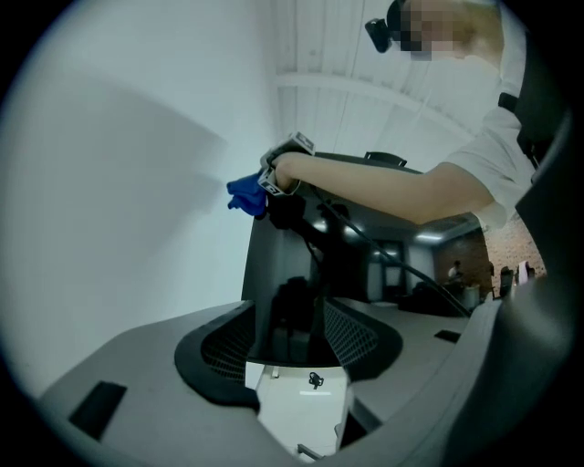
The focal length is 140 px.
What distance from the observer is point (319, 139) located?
1588 mm

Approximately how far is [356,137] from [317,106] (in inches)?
25.29

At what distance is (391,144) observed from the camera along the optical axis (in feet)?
4.72

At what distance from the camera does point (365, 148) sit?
1.60 metres

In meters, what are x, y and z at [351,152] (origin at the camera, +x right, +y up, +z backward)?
(0.853, 1.111, -1.713)

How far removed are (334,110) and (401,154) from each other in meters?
1.19

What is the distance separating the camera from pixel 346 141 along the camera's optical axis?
1.57 m

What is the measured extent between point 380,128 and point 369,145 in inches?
11.53

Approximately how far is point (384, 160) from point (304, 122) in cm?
129.7

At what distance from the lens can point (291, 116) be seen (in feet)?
4.33

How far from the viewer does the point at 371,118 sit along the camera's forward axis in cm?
118.6

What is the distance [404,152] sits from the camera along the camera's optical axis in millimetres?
1488

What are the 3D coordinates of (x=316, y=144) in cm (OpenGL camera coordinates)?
(33.4, 117.1, -167.4)

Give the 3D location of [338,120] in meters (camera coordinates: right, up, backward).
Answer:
(0.542, 1.285, -1.311)

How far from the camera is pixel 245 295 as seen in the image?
0.29m

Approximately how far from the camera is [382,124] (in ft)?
4.01
